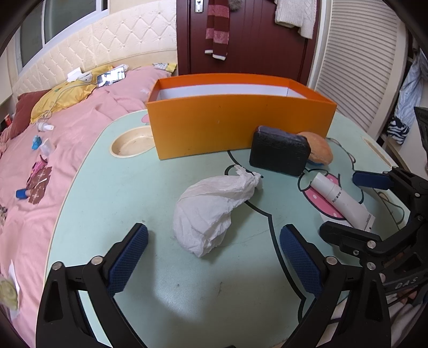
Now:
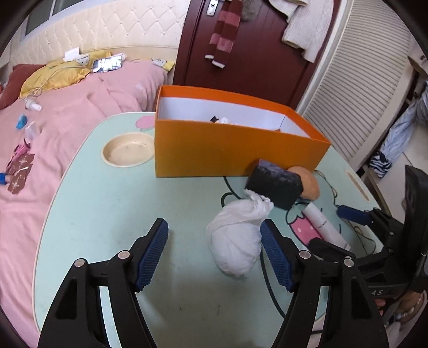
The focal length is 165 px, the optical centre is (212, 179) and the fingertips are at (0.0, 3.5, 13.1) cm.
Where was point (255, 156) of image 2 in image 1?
[256, 125]
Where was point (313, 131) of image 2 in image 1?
[315, 95]
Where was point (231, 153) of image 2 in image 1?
[228, 124]
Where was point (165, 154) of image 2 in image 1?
[163, 135]
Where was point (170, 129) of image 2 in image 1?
[161, 109]
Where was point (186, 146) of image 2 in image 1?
[180, 123]
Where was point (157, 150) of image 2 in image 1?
[154, 133]
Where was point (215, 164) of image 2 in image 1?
[215, 139]
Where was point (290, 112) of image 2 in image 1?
[292, 83]
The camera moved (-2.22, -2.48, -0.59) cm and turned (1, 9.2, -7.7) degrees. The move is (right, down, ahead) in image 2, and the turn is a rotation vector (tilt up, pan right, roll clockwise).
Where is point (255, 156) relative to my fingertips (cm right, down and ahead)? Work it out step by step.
Match in image 1: (256, 125)
Lens distortion: too large to triangulate
Estimated depth ≈ 17.7 cm
Right of the camera = (x − centre x) × depth ÷ focal length = (255 − 212) × 17.7 ÷ 165 = 4.6 cm
Down from the camera = (y − centre y) × depth ÷ focal length = (156 − 179) × 17.7 ÷ 165 = -2.5 cm
Offset = (right, down, depth) − fingertips = (4.6, -2.5, 17.7) − (0.0, 3.5, 13.1) = (4.6, -6.0, 4.6) cm
Between the fingers? no
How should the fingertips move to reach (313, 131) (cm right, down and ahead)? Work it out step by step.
Match in image 1: (315, 95)
Lens distortion: too large to triangulate
Estimated depth ≈ 22.8 cm
Right of the camera ≈ 16.6 cm
Down from the camera ≈ -7.9 cm
Offset = (right, down, depth) − fingertips = (16.6, -7.9, 22.8) − (0.0, 3.5, 13.1) = (16.6, -11.4, 9.7) cm
Between the fingers? no
